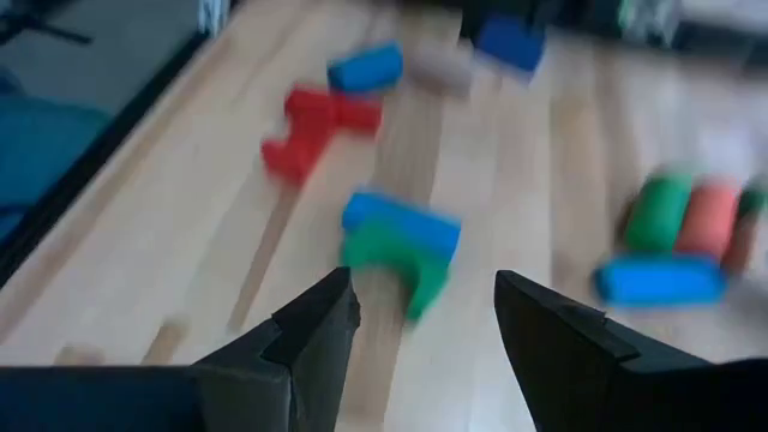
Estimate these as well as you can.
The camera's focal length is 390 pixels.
Robot, is the blue block at pixel (433, 229) under 0.2 meters from your finger tips? Yes.
